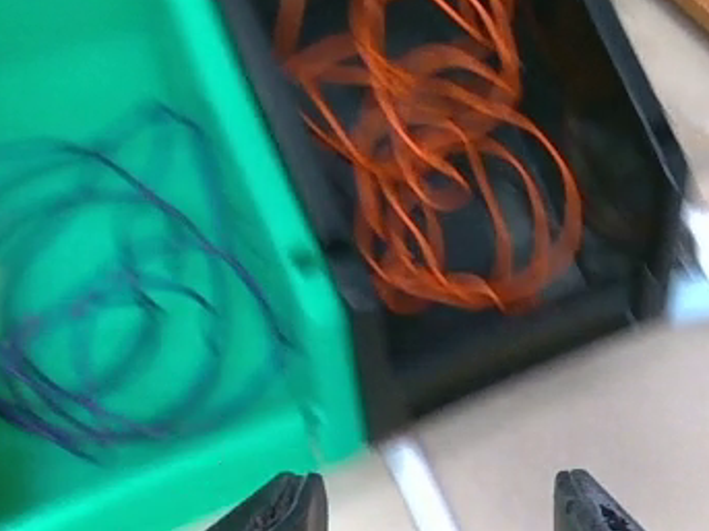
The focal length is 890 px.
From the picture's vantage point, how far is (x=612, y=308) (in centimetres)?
30.1

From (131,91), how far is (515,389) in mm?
174

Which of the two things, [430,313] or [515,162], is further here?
[515,162]

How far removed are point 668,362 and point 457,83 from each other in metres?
0.137

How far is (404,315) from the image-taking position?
303 mm

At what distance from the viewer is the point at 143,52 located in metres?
0.332

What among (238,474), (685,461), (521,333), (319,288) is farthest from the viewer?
(685,461)

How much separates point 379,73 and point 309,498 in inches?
8.82

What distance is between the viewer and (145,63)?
33.1 cm

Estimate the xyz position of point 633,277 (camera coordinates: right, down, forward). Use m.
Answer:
(0.098, 0.004, 0.301)

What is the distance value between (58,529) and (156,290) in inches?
3.53

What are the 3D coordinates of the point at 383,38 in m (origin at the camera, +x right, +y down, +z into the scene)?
(0.012, -0.082, 0.332)

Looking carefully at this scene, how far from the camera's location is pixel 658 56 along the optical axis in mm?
375

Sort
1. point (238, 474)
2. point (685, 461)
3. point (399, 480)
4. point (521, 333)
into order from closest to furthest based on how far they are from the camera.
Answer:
point (238, 474) < point (521, 333) < point (399, 480) < point (685, 461)

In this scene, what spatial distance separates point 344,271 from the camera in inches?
9.75

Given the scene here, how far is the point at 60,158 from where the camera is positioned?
1.053ft

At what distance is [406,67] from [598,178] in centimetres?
8.1

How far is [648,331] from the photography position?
34.4cm

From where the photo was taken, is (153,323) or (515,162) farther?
(515,162)

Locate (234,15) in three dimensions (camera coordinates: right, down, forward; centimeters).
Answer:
(-3.2, -6.9, 26.1)

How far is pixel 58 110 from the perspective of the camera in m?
0.325

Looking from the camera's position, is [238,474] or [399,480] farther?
[399,480]

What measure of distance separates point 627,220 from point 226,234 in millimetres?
139
